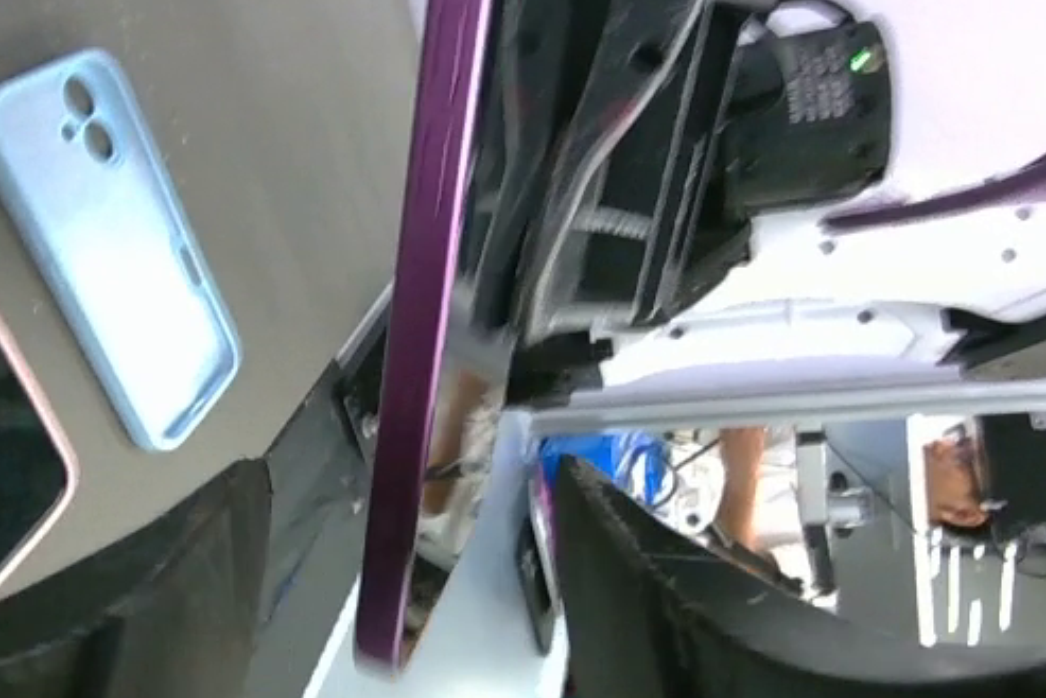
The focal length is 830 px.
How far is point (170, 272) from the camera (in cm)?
36.3
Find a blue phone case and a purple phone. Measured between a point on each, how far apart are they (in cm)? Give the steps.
Blue phone case: at (62, 141), depth ≈ 31.0 cm
Purple phone: at (402, 438), depth ≈ 11.6 cm
Difference in the image plane ≈ 16.0 cm
Depth difference = 31.0 − 11.6 = 19.4 cm
Total distance = √(difference in the image plane² + depth difference²) = √(16.0² + 19.4²) = 25.1 cm
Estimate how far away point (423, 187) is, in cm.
10.4
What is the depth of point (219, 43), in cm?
42.2
